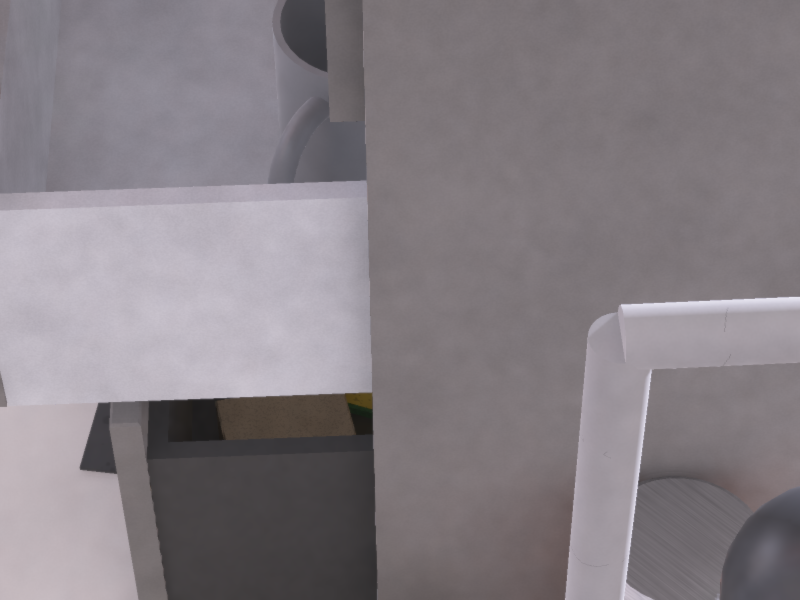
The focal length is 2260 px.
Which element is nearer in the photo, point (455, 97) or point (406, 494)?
point (455, 97)

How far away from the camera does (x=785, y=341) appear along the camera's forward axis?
563 millimetres

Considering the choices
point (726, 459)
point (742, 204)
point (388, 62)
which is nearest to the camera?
point (388, 62)

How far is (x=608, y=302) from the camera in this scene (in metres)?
0.792

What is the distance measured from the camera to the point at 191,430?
1.013 meters

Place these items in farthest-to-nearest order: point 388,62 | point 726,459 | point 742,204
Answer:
point 726,459 → point 742,204 → point 388,62

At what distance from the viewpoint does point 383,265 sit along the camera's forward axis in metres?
0.773

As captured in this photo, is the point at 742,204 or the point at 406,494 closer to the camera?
the point at 742,204

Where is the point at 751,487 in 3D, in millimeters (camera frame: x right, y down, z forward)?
(137, 73, 879)

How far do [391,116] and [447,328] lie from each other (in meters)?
0.107

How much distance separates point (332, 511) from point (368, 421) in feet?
0.380

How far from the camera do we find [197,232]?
2.561 ft

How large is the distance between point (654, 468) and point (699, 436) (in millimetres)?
25

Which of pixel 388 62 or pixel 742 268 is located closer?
pixel 388 62

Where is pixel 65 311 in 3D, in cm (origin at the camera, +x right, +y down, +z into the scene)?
(-12.0, 0.4, 80.9)

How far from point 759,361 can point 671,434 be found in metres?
0.286

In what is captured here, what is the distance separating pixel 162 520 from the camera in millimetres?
907

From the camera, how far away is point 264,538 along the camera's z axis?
92.0cm

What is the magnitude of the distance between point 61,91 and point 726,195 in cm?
32.8

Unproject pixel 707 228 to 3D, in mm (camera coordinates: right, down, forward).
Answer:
(104, -24, 765)

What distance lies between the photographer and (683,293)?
79.0cm

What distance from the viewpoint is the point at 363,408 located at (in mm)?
1017
